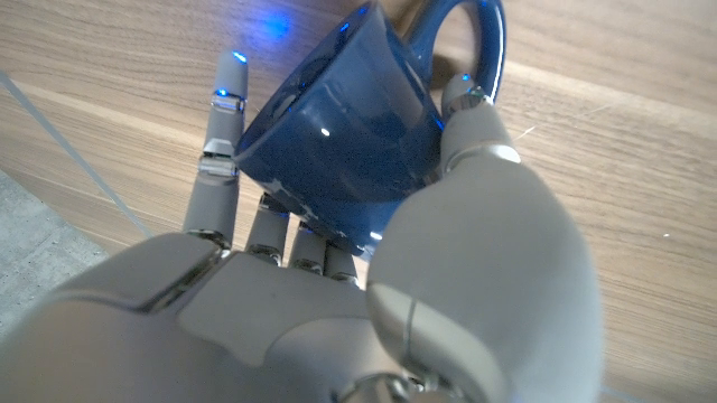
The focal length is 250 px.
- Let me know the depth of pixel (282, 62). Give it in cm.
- About 13.5cm
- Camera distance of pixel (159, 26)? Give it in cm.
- About 13.7cm
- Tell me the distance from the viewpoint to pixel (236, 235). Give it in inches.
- About 11.1in
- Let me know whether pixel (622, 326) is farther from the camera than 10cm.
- Yes
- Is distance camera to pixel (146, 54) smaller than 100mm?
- No
